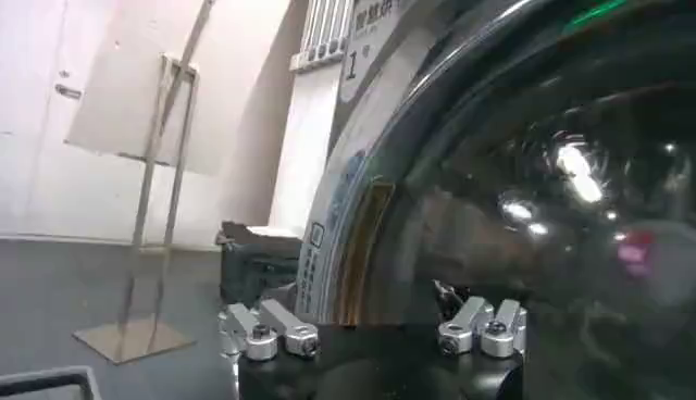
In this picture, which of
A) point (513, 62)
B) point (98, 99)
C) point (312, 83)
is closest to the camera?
point (513, 62)

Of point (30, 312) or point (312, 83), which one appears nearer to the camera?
point (30, 312)

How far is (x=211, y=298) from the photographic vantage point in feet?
6.442

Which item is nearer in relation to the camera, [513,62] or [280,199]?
[513,62]

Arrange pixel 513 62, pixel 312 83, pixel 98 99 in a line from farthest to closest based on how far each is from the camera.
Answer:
pixel 312 83 → pixel 98 99 → pixel 513 62

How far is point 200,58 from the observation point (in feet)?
4.373

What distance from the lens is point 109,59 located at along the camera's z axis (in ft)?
3.709

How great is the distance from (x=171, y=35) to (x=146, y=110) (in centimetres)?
27.3

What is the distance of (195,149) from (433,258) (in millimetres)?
1319

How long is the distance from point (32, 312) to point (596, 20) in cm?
185.9

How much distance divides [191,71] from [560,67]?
1364 mm

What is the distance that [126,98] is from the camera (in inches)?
46.97

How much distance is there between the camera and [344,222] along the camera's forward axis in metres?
0.332

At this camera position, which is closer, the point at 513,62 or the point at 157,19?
the point at 513,62

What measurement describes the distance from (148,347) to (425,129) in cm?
135.2

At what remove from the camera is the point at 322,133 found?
1.939 metres

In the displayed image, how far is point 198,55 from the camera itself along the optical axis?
1324 millimetres

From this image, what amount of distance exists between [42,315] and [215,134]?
945 millimetres

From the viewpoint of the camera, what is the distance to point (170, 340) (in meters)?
1.349

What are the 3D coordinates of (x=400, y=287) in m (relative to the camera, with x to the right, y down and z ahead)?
(0.047, 0.078, 0.353)

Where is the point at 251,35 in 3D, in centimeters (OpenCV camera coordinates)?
(-40.5, -69.1, 144.1)

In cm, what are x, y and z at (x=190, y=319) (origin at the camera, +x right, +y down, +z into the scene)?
(-72.1, 49.8, 159.8)

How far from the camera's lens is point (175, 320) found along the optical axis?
5.077ft
